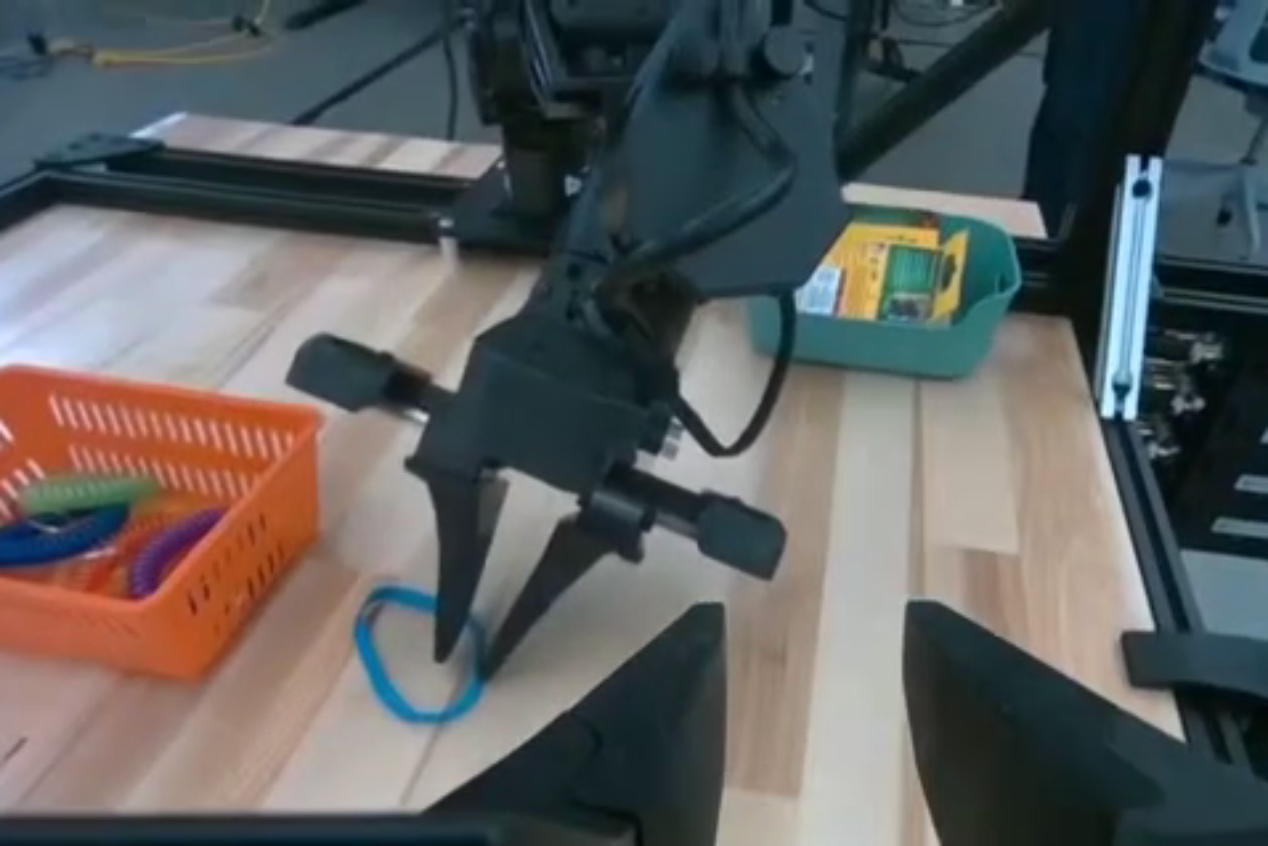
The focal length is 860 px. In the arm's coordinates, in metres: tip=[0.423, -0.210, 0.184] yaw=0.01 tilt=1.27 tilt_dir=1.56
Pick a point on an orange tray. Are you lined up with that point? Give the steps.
Orange tray: pixel (210, 571)
Spot straight below the gripper: below the image
Gap right in the image ≈ -0.193 m
Gap up in the image ≈ 0.145 m
Image right, in the arm's axes = (cos(yaw), sin(yaw)) = (cos(0.01), sin(0.01)) = (1.000, 0.010)
Image up, in the arm's axes = (-sin(yaw), cos(yaw)) = (-0.010, 1.000)
Move = gap right × image right + gap up × image up = -0.193 × (1.000, 0.010) + 0.145 × (-0.010, 1.000) = (-0.194, 0.143) m
New position = tip + move = (0.423, -0.210) + (-0.194, 0.143) = (0.229, -0.067) m
Length of the move = √((-0.194)² + 0.143²) = 0.241 m
Lined up (within 0.02 m)? 0.241 ≥ 0.02, so no
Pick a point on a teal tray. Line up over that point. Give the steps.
Teal tray: pixel (953, 332)
Spot straight below the gripper: below the image
Gap right in the image ≈ 0.113 m
Gap up in the image ≈ 0.354 m
Image right, in the arm's axes = (cos(yaw), sin(yaw)) = (cos(0.01), sin(0.01)) = (1.000, 0.010)
Image up, in the arm's axes = (-sin(yaw), cos(yaw)) = (-0.010, 1.000)
Move = gap right × image right + gap up × image up = 0.113 × (1.000, 0.010) + 0.354 × (-0.010, 1.000) = (0.109, 0.355) m
New position = tip + move = (0.423, -0.210) + (0.109, 0.355) = (0.532, 0.145) m
Length of the move = √(0.109² + 0.355²) = 0.371 m
Already lined up (within 0.02 m)? 0.371 ≥ 0.02, so no
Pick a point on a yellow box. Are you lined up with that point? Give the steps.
Yellow box: pixel (887, 266)
Spot straight below the gripper: below the image
Gap right in the image ≈ 0.079 m
Gap up in the image ≈ 0.405 m
Image right, in the arm's axes = (cos(yaw), sin(yaw)) = (cos(0.01), sin(0.01)) = (1.000, 0.010)
Image up, in the arm's axes = (-sin(yaw), cos(yaw)) = (-0.010, 1.000)
Move = gap right × image right + gap up × image up = 0.079 × (1.000, 0.010) + 0.405 × (-0.010, 1.000) = (0.075, 0.406) m
New position = tip + move = (0.423, -0.210) + (0.075, 0.406) = (0.498, 0.196) m
Length of the move = √(0.075² + 0.406²) = 0.413 m
Lined up (within 0.02 m)? 0.413 ≥ 0.02, so no
